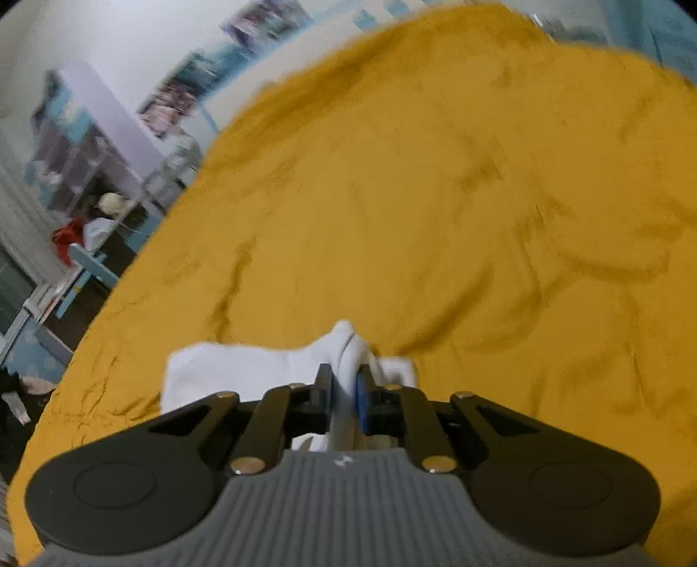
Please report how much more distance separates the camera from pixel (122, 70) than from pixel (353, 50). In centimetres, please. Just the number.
35.0
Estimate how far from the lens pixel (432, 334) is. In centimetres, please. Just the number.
19.1
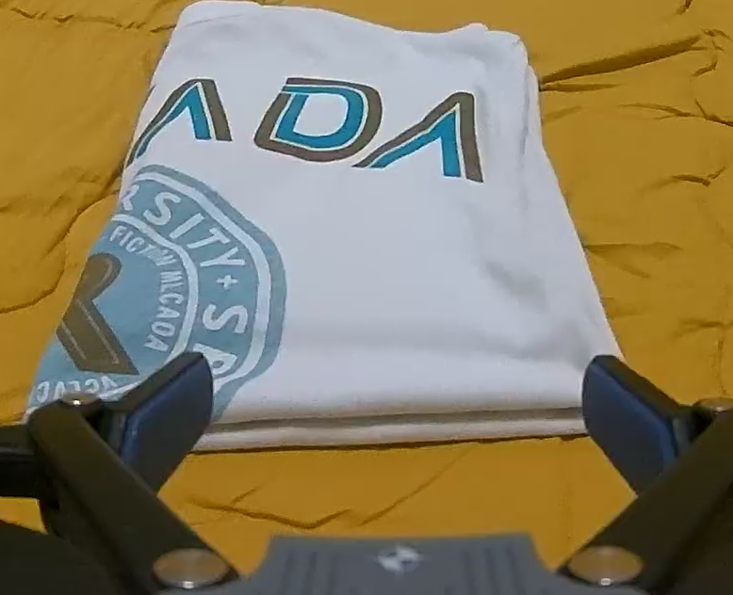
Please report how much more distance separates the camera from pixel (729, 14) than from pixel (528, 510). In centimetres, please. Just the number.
21.9
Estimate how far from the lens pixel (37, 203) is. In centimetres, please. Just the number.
37.9
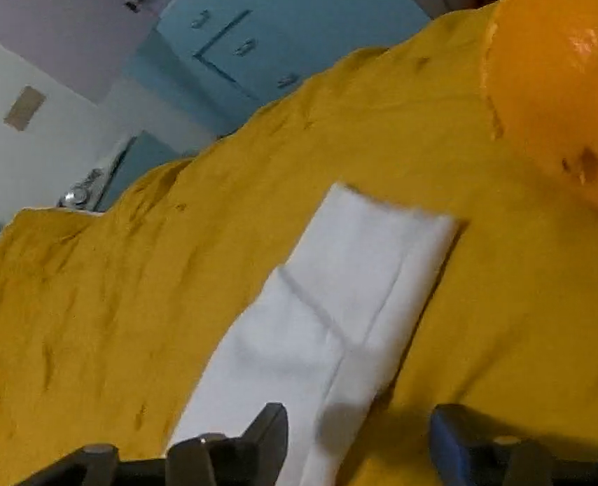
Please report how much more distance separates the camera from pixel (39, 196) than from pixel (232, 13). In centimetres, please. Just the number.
29.9
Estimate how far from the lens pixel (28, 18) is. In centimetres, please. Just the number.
135.1
